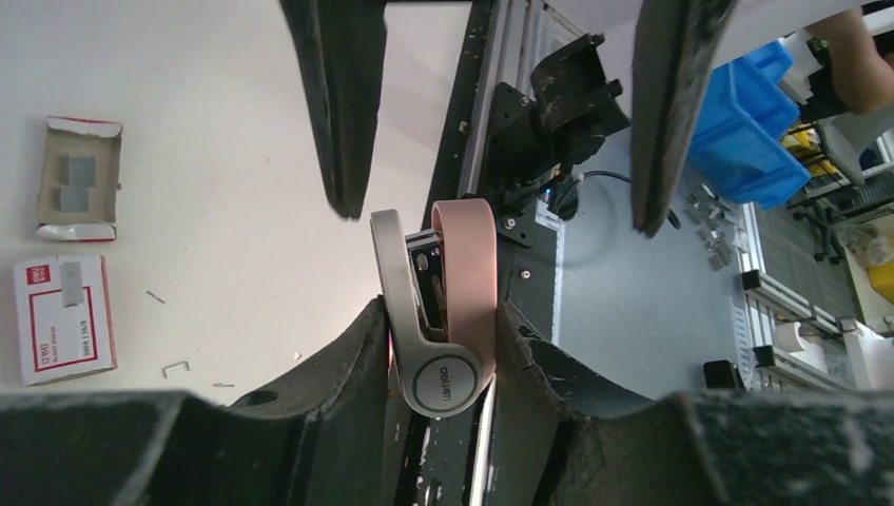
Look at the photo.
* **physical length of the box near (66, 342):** 6.8 centimetres
